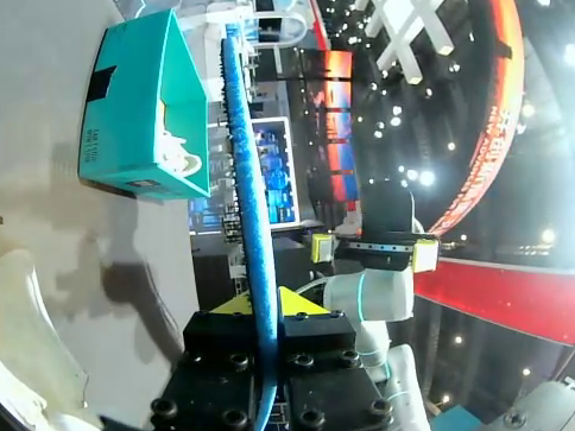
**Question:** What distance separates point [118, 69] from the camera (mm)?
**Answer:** I'd estimate 282 millimetres.

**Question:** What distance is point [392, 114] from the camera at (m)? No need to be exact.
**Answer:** 5.25 metres.

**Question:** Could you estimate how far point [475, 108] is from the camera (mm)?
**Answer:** The depth is 3045 millimetres.

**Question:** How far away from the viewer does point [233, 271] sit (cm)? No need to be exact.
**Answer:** Close to 248 centimetres.

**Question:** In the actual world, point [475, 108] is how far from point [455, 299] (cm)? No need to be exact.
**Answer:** About 317 centimetres, straight-line.

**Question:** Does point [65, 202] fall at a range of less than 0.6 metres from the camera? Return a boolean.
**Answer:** True

